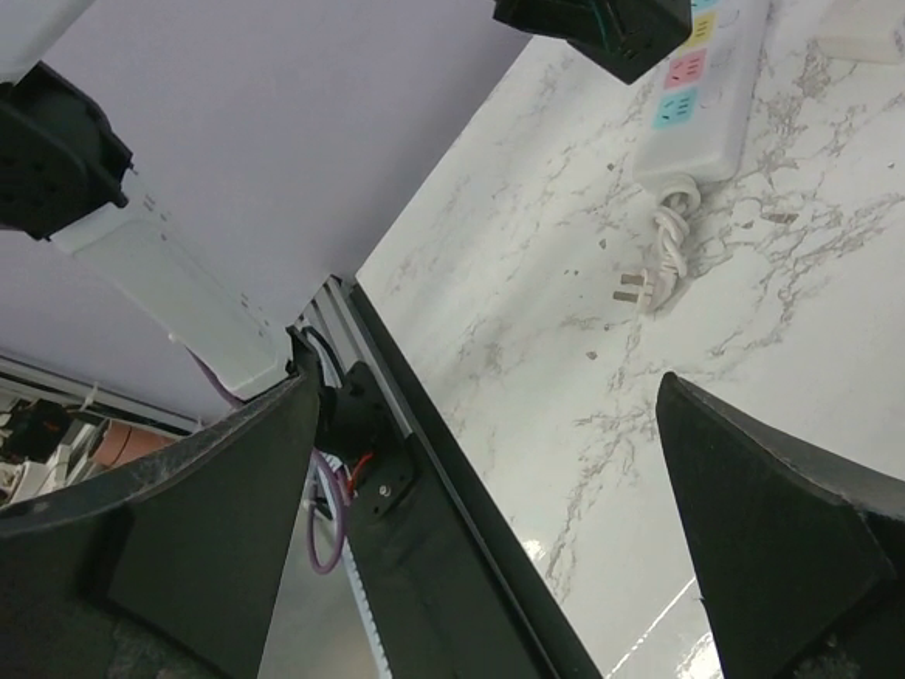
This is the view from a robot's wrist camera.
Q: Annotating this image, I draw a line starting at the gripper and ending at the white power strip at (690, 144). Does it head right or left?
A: Right.
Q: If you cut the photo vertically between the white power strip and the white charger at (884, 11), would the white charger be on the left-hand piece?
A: No.
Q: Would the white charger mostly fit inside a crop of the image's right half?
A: Yes.
